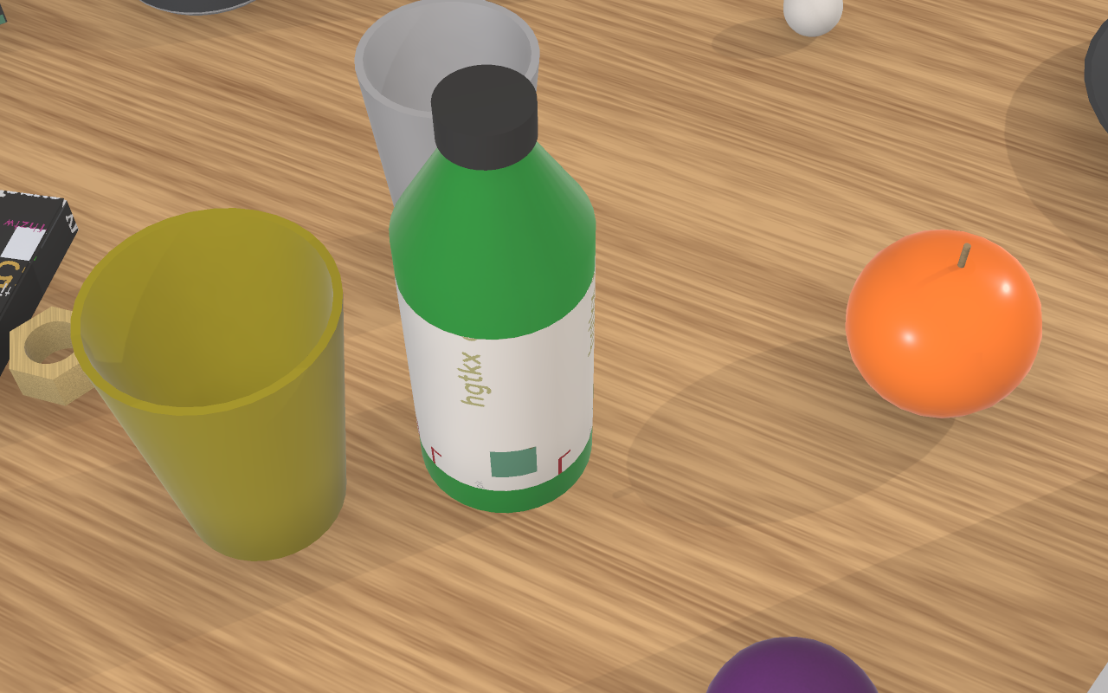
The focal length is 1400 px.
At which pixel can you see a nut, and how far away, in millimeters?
(36, 348), 547 millimeters

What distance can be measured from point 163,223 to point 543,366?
0.131 meters

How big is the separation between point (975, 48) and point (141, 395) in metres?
0.420

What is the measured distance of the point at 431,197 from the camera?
16.21 inches

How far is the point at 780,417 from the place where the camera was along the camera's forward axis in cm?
53.2

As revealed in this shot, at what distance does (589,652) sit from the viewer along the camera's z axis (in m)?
0.473

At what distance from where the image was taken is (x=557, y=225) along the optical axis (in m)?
0.416

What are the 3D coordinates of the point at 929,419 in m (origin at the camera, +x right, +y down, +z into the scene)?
(0.142, 0.028, 0.531)

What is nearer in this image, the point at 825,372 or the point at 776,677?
the point at 776,677

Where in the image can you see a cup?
(221, 344)

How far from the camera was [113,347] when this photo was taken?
452 mm

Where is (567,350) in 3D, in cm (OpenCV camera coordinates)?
(0.4, 0.1, 44.8)

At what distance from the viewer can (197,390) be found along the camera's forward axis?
1.641 feet

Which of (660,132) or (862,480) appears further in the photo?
(660,132)

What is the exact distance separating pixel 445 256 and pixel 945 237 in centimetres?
19.6

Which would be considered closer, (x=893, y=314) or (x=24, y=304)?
(x=893, y=314)

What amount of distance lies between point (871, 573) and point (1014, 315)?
0.336 ft

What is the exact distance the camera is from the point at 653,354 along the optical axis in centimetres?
55.2

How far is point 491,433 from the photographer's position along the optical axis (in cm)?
46.8
